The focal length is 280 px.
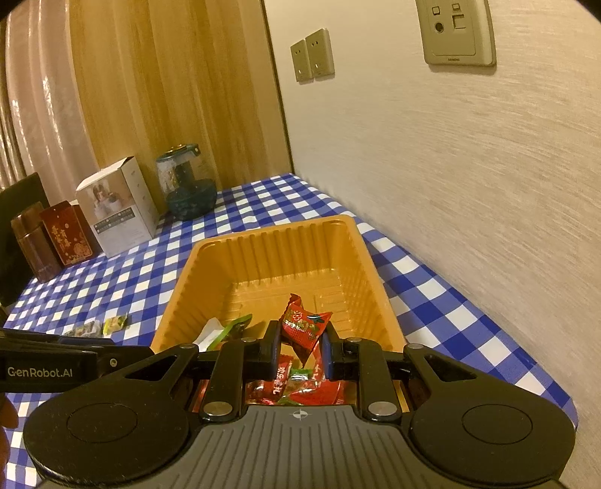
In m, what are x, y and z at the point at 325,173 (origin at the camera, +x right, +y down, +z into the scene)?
(0.056, -0.184, 0.577)

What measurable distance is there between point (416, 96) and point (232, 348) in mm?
304

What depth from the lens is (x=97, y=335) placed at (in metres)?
0.331

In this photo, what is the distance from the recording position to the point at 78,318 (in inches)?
15.00

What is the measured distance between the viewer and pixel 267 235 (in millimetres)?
363

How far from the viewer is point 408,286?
321mm

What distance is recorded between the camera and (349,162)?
0.456 meters

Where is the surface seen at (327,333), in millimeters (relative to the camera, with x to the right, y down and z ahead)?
(13, 32, 118)

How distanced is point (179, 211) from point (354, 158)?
403 mm

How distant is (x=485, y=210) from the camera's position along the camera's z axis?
22.4 centimetres

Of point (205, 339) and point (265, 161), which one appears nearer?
point (205, 339)

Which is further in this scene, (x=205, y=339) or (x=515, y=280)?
(x=205, y=339)

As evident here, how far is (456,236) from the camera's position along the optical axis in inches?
10.90

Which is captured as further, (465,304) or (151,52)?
(151,52)

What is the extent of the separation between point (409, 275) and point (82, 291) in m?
0.600

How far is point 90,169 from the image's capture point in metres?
1.197

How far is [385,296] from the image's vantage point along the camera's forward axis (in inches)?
8.91

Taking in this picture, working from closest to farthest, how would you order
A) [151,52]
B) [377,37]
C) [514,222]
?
[514,222], [377,37], [151,52]

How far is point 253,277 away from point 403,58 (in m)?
0.338

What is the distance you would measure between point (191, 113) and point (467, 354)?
724 mm

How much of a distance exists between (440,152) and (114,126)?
0.699 metres

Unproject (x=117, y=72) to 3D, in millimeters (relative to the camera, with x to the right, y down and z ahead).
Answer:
(-440, -455, 460)

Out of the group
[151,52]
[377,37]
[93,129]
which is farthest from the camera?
[93,129]
